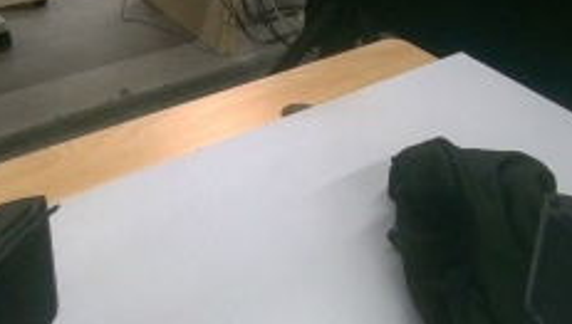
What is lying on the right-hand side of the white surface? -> It is a crumpled piece of black fabric, possibly a garment.
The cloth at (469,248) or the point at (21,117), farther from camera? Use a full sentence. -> Ranking the cloth at (469,248) and the point at (21,117) by depth, the farther comes out as the point at (21,117).
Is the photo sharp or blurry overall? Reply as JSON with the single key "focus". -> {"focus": "blurry"}
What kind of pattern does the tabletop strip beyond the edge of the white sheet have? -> It has a light brown wood-grain pattern.
